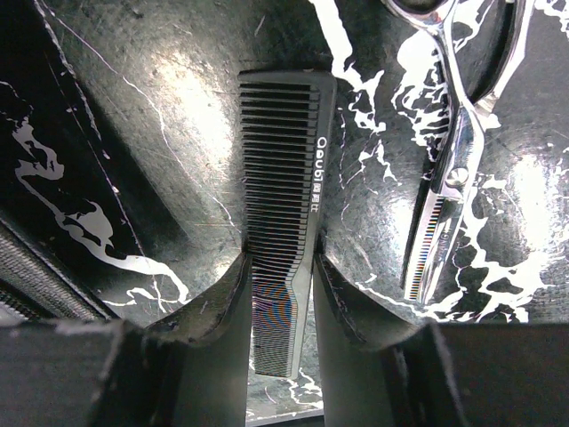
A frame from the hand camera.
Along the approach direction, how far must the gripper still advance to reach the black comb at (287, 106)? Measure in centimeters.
1.4 centimeters
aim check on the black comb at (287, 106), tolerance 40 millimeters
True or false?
false
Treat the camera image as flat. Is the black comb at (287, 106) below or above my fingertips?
above
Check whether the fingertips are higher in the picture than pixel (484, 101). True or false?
false
